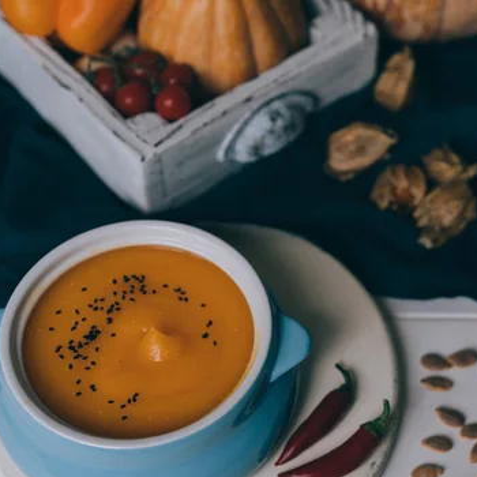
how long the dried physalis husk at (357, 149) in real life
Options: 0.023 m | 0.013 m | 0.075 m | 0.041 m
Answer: 0.041 m
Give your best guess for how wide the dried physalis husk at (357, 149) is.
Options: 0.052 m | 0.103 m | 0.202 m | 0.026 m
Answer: 0.026 m
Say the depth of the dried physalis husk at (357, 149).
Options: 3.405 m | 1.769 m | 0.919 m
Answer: 0.919 m
